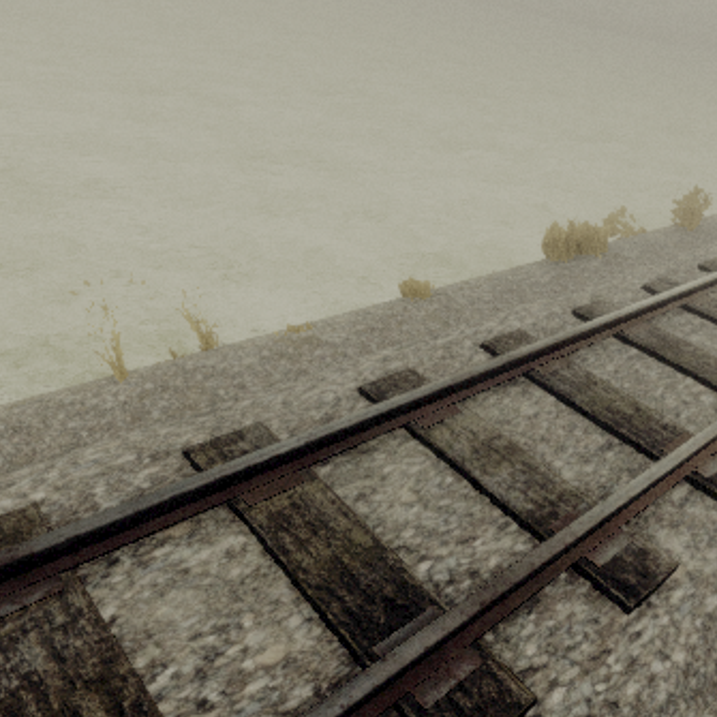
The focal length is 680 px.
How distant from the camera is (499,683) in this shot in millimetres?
3328

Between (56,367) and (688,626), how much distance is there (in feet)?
20.7

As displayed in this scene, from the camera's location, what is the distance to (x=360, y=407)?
5209 millimetres

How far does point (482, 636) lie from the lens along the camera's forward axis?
11.9 ft

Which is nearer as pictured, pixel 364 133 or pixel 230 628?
pixel 230 628

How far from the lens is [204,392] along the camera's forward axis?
5427mm

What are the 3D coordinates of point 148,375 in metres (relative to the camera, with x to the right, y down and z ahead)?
(-1.61, 0.11, 5.61)

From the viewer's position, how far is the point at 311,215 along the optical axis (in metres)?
12.1

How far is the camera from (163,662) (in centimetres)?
339

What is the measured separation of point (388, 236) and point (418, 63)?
64.9ft

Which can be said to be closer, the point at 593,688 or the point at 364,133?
the point at 593,688

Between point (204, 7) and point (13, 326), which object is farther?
point (204, 7)

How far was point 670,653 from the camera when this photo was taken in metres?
3.63

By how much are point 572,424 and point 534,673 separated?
2.27 meters

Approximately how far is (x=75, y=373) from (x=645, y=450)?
5.58m

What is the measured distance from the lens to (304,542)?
3.98 metres

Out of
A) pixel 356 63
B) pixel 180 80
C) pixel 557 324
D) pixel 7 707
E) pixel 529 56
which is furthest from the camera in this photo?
pixel 529 56

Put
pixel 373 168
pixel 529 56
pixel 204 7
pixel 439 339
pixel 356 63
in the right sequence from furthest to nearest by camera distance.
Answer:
pixel 529 56
pixel 204 7
pixel 356 63
pixel 373 168
pixel 439 339

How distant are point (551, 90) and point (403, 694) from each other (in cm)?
2871
